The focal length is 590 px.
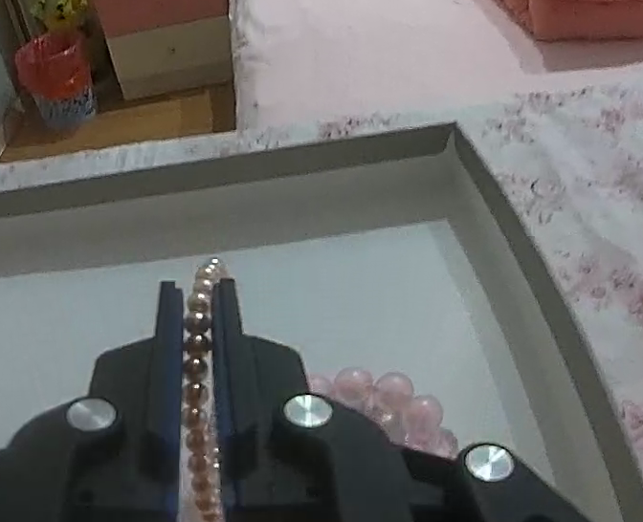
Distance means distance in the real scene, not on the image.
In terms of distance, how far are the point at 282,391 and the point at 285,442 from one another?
0.011 m

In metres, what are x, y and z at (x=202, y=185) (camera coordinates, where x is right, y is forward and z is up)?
(-0.054, 0.262, 0.034)

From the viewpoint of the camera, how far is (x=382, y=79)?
3.264 feet

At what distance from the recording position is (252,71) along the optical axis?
107.8 centimetres

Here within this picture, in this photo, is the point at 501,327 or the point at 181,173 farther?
the point at 181,173

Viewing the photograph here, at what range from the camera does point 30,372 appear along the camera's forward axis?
8.45 inches

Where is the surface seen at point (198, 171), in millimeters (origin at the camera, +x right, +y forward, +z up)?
(-55, 258, 40)

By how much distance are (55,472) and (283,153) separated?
21.0 cm

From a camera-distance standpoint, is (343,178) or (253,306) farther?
(343,178)

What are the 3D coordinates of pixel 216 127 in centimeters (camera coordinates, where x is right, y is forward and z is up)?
(-32.0, 175.9, 41.1)

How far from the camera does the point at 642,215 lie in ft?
0.809

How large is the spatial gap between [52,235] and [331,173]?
0.445 ft

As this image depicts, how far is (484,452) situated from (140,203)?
22.1 cm

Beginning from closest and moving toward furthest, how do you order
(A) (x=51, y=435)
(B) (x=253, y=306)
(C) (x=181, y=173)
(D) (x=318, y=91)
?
(A) (x=51, y=435) < (B) (x=253, y=306) < (C) (x=181, y=173) < (D) (x=318, y=91)

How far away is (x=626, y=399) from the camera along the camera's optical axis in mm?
187

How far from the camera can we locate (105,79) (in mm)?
1954

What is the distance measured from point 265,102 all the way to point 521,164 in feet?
2.473

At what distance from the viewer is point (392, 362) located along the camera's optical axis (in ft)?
0.693

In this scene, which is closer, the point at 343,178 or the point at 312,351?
the point at 312,351

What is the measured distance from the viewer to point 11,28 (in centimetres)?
188.9

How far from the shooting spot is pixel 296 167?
0.861ft

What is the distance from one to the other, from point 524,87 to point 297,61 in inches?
17.05

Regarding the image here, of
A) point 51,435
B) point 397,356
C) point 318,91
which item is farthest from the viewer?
point 318,91
